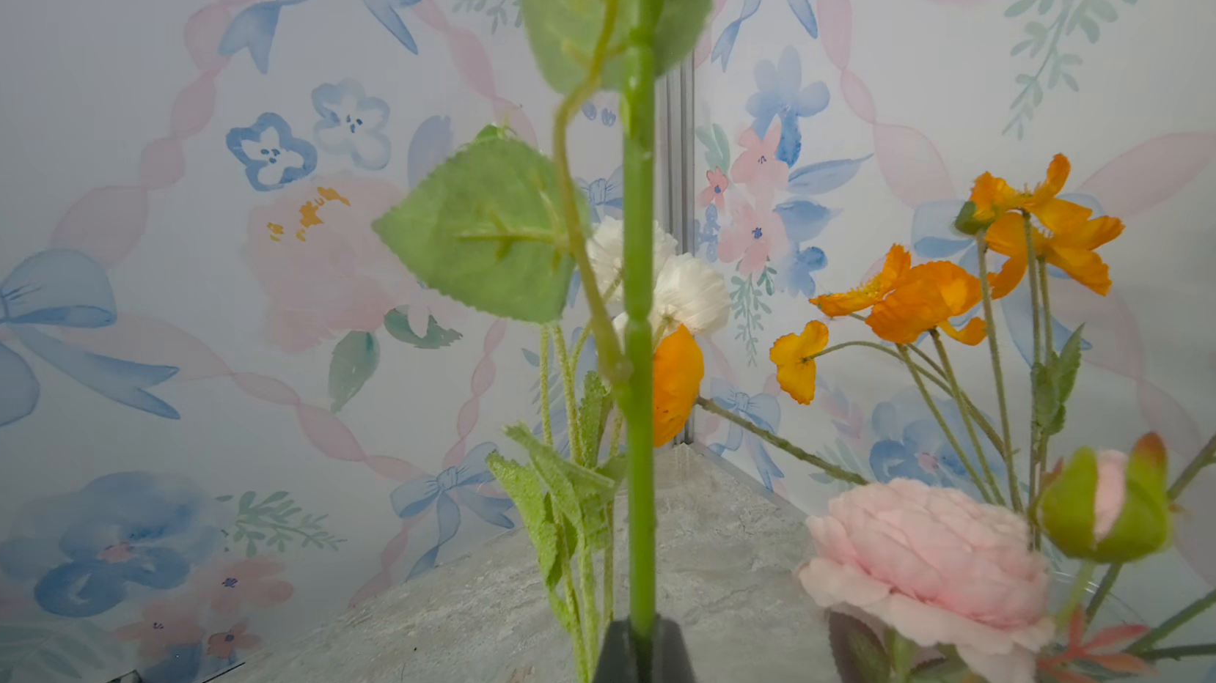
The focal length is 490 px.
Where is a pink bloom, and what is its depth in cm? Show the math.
Pixel: (927, 559)
Edge pixels: (910, 639), (977, 502)
Apparent size = √((977 − 910)² + (639 − 502)²) = 153 px
True size ≈ 4.3 cm
Distance = focal length × true size / apparent size = 490 × 4.3 / 153 = 13.8 cm
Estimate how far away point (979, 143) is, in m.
0.428
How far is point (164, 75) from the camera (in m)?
0.388
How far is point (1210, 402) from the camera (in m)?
0.354
